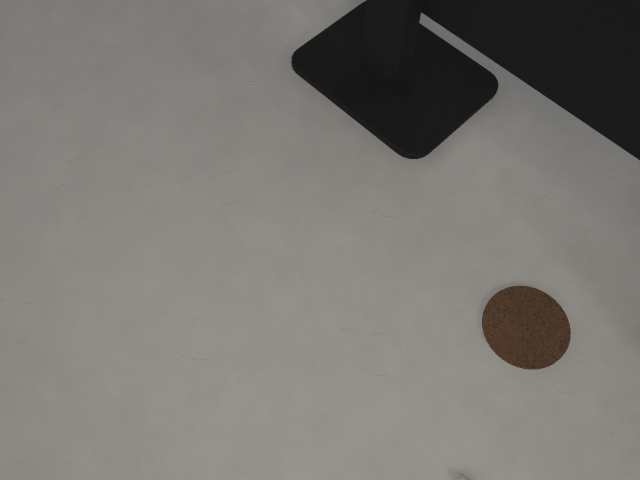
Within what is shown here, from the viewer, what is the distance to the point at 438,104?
71.4cm

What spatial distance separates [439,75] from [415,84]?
0.111 feet

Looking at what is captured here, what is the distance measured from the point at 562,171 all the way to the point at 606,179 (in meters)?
0.049

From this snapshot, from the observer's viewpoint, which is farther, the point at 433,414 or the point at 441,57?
the point at 441,57

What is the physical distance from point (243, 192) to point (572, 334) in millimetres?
374

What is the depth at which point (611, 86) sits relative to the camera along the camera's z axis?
517 millimetres

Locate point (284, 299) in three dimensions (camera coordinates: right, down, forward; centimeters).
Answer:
(-3.6, 6.1, 61.0)

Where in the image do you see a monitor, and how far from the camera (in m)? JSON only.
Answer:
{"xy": [454, 86], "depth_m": 0.727}

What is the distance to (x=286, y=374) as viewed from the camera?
57.5cm

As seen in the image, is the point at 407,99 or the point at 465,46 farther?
the point at 465,46

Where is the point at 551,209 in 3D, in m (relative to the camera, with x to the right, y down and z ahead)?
(0.255, -0.034, 0.659)

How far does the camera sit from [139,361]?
580 mm

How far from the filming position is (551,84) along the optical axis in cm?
56.5

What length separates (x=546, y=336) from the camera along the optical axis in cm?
58.8

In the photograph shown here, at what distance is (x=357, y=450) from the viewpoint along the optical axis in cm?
54.3

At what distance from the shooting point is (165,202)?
663mm

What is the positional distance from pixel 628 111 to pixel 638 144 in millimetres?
34

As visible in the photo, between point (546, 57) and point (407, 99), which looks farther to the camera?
point (407, 99)
